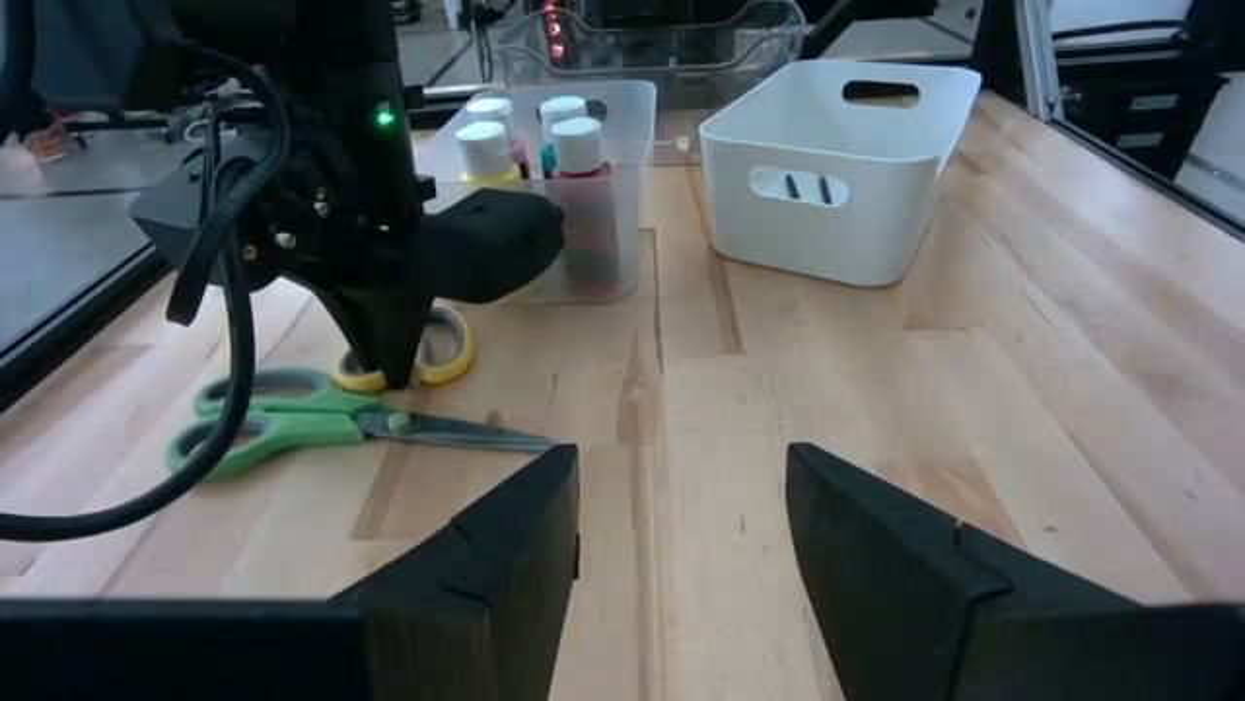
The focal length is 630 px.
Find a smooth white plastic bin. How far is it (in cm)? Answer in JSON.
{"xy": [771, 234], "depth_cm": 38.2}
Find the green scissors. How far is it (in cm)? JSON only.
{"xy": [304, 415], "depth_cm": 30.7}
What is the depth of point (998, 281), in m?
0.369
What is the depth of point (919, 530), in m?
0.073
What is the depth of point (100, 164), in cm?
333.7
